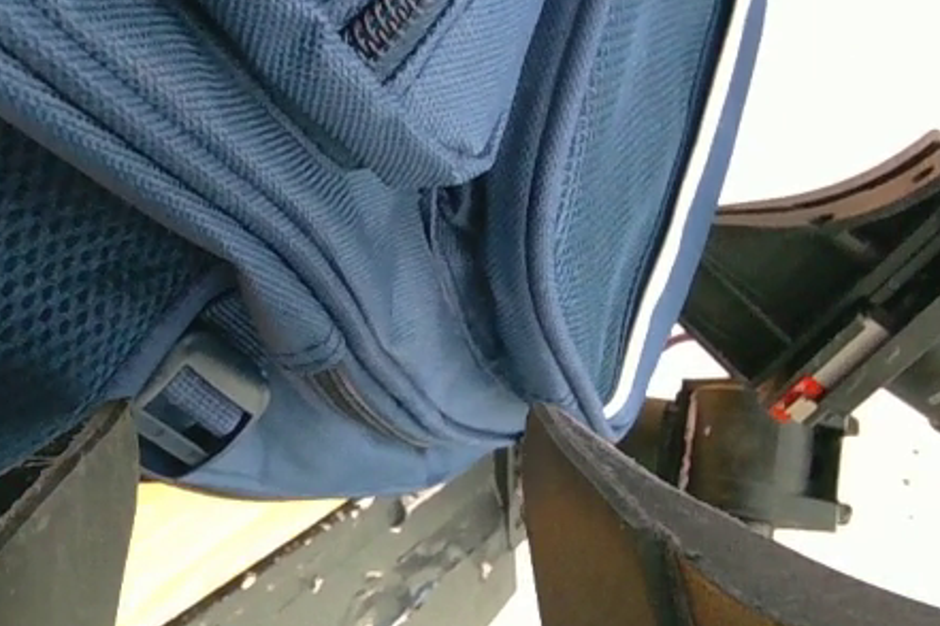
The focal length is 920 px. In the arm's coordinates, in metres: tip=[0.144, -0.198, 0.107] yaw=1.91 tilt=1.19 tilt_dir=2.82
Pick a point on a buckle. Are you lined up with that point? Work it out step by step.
Buckle: pixel (205, 394)
Going straight down, the gripper lands at: (191, 398)
Offset right in the picture ≈ 0.004 m
Offset up in the picture ≈ 0.001 m
Picture right, in the arm's axes = (cos(yaw), sin(yaw)) = (cos(1.91), sin(1.91)) = (-0.333, 0.943)
Picture up, in the arm's axes = (-sin(yaw), cos(yaw)) = (-0.943, -0.333)
Move = offset right × picture right + offset up × picture up = 0.004 × (-0.333, 0.943) + 0.001 × (-0.943, -0.333) = (-0.002, 0.003) m
New position = tip + move = (0.144, -0.198) + (-0.002, 0.003) = (0.142, -0.195) m
Length of the move = √((-0.002)² + 0.003²) = 0.004 m
Lined up (within 0.02 m)? 0.004 < 0.02, so yes
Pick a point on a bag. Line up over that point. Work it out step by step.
Bag: pixel (218, 33)
Going straight down, the gripper lands at: (191, 398)
Offset right in the picture ≈ -0.041 m, after correcting for the viewing angle (in raw pixels, the point is right of the landing spot)
Offset up in the picture ≈ 0.053 m
Picture right, in the arm's axes = (cos(yaw), sin(yaw)) = (cos(1.91), sin(1.91)) = (-0.333, 0.943)
Picture up, in the arm's axes = (-sin(yaw), cos(yaw)) = (-0.943, -0.333)
Move = offset right × picture right + offset up × picture up = -0.041 × (-0.333, 0.943) + 0.053 × (-0.943, -0.333) = (-0.036, -0.056) m
New position = tip + move = (0.144, -0.198) + (-0.036, -0.056) = (0.108, -0.254) m
Length of the move = √((-0.036)² + (-0.056)²) = 0.067 m
Already lined up (within 0.02 m)? 0.067 ≥ 0.02, so no
